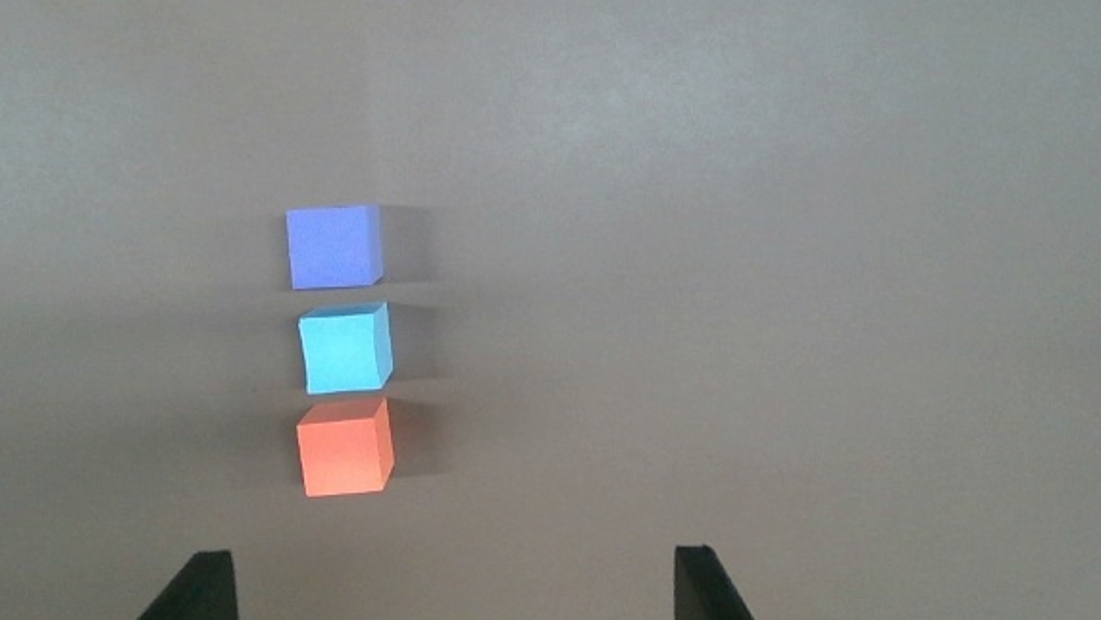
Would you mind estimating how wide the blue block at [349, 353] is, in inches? 2.6
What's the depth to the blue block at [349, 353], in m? 0.577
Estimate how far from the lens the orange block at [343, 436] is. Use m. 0.584
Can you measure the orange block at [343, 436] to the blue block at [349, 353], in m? 0.066
